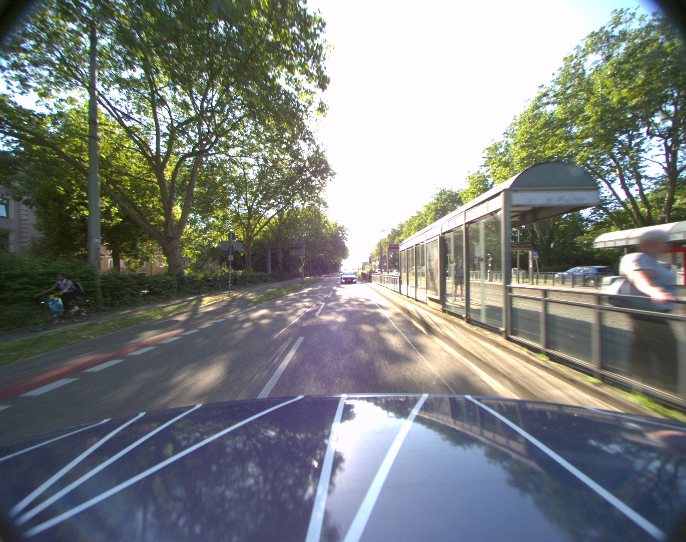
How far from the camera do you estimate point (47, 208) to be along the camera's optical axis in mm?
17424

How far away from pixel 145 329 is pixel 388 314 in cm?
781

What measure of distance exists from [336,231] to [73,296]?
49165 millimetres

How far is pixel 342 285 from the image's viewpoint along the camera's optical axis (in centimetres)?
2448

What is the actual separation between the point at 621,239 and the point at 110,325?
2061 cm

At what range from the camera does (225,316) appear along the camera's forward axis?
374 inches

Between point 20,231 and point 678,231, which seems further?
point 20,231

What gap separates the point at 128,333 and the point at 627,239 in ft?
63.8

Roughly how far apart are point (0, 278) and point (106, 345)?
12.8 ft

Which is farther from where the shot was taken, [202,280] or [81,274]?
[202,280]

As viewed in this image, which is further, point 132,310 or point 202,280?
point 202,280

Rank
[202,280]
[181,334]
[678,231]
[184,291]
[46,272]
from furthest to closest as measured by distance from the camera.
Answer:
[202,280] > [184,291] > [678,231] > [46,272] > [181,334]

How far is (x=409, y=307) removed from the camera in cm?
938

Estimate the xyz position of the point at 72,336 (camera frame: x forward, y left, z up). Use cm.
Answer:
(641, 723, -168)

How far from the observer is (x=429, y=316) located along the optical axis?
738 cm

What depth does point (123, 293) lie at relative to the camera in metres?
10.1

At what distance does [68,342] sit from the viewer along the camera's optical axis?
5.90m

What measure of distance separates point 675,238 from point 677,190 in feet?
70.2

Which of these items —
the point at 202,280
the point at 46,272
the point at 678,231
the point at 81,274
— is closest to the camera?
the point at 46,272

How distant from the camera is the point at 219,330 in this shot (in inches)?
280

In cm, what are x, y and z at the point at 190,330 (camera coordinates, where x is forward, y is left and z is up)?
(732, 468, -172)

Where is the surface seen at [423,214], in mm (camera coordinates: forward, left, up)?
(58988, -19417, 14529)

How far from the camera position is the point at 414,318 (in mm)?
7355
